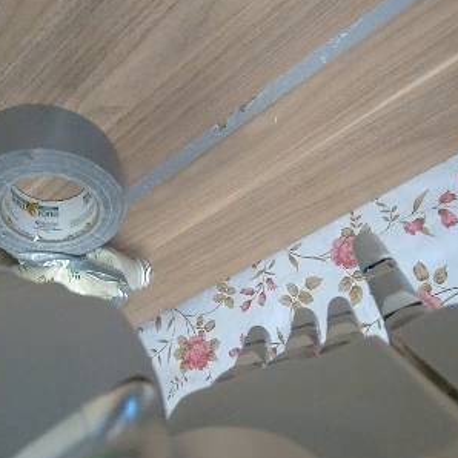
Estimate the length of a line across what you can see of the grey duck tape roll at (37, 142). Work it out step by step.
Physical size ≈ 12.4 cm
Edges: (43, 104), (46, 250)
Size in the image = √((46 - 43)² + (250 - 104)²) = 146 px
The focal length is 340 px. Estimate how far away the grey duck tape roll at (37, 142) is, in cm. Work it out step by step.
Depth = focal length × physical size / size in the image = 340 × 12.4 / 146 = 28.9 cm
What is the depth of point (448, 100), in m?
0.386
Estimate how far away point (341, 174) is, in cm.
44.3
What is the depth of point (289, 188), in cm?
43.9
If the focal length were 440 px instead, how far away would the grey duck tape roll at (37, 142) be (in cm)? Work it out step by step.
Depth = focal length × physical size / size in the image = 440 × 12.4 / 146 = 37.4 cm
